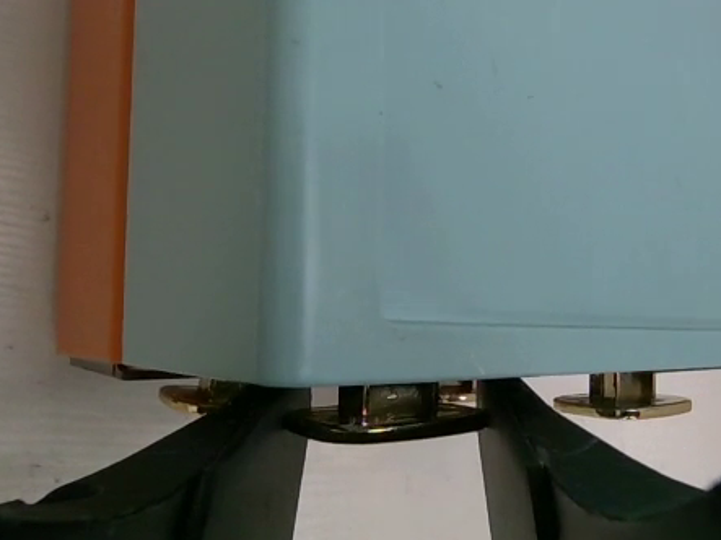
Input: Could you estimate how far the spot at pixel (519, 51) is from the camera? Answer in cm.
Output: Relative to the camera, the spot at pixel (519, 51) sits at a depth of 10.1 centimeters.
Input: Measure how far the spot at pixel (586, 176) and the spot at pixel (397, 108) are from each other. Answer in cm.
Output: The distance of the spot at pixel (586, 176) from the spot at pixel (397, 108) is about 4.2 centimeters.
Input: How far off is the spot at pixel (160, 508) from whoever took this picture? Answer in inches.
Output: The spot at pixel (160, 508) sits 2.6 inches from the camera.
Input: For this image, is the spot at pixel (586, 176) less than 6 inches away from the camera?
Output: Yes.
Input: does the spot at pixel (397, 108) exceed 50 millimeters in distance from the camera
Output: Yes.
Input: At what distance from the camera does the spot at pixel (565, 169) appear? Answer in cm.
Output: In camera coordinates, the spot at pixel (565, 169) has a depth of 10.5 centimeters.
